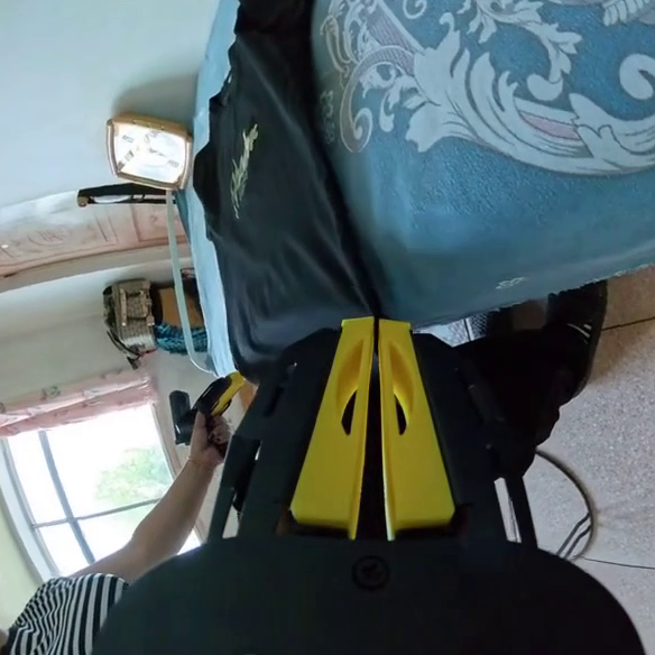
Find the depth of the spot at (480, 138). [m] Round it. The depth is 0.11 m.
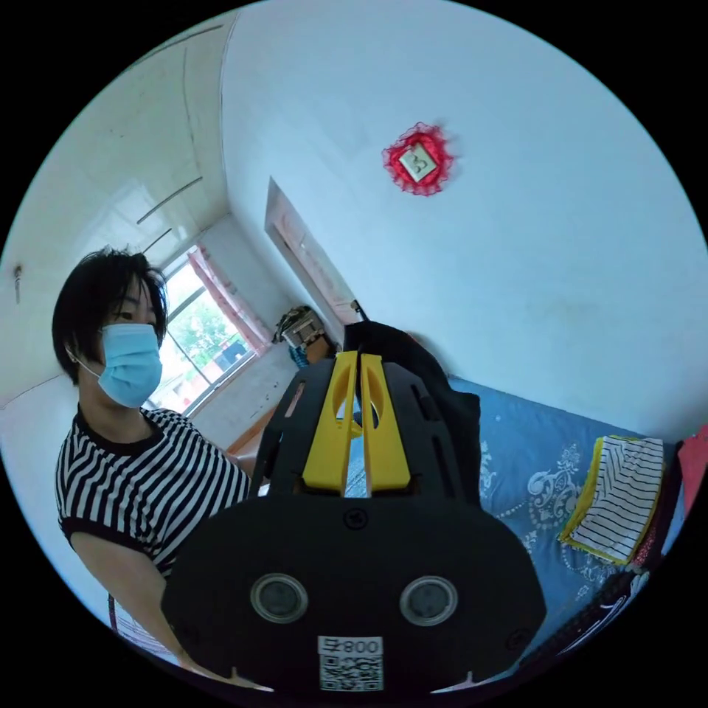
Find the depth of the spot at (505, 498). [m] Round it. The depth is 0.50 m.
